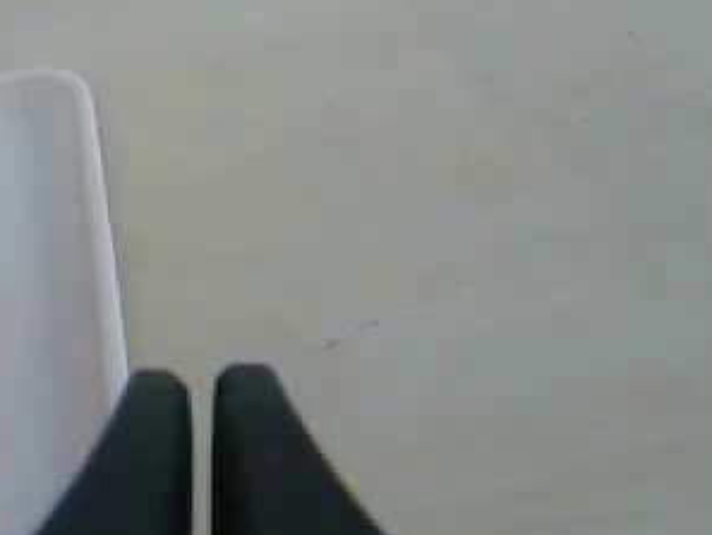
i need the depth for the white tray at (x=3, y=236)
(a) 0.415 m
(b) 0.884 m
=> a
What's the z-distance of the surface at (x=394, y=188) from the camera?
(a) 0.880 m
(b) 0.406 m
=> b
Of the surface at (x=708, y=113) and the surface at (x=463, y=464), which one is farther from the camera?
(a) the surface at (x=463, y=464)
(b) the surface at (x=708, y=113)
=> b
